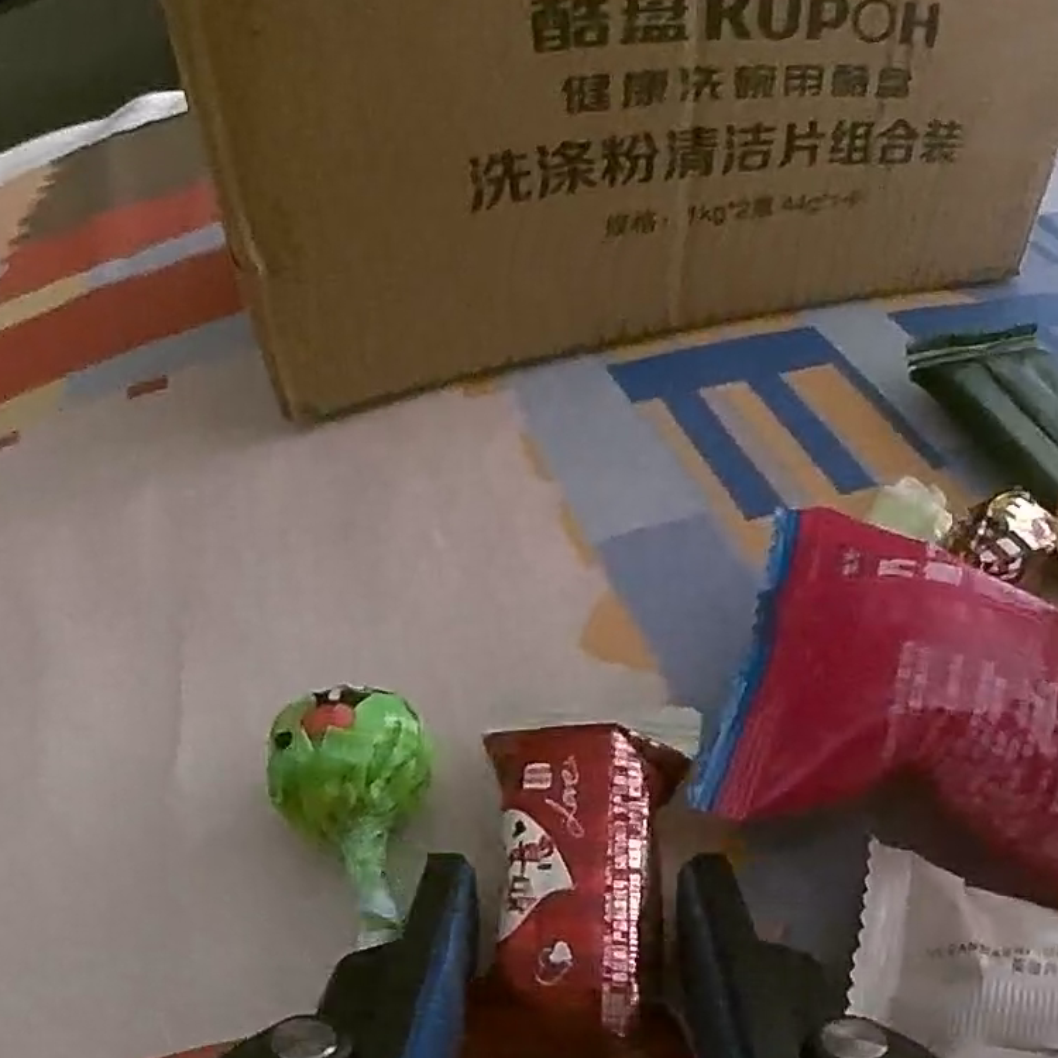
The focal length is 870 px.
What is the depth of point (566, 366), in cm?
20.9
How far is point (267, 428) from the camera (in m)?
0.202
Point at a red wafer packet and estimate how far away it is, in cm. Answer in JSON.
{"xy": [566, 1033], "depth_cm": 10.1}
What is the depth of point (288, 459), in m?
0.193
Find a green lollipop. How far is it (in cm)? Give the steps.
Position in the image: (346, 754)
Edges: (270, 796), (401, 824)
Apparent size = √((401 − 270)² + (824 − 796)²) = 134 px
Real size ≈ 2.0 cm
Depth = focal length × real size ÷ apparent size = 870 × 2.0 ÷ 134 = 13.0 cm
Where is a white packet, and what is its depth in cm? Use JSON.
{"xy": [1020, 995], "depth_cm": 9.2}
